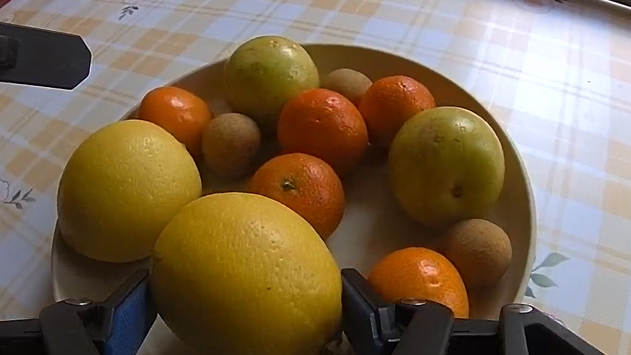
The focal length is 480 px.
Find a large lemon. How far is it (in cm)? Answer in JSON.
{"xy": [245, 283], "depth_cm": 10.8}
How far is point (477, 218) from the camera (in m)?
0.162
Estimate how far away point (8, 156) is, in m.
0.287
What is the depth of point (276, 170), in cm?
18.2
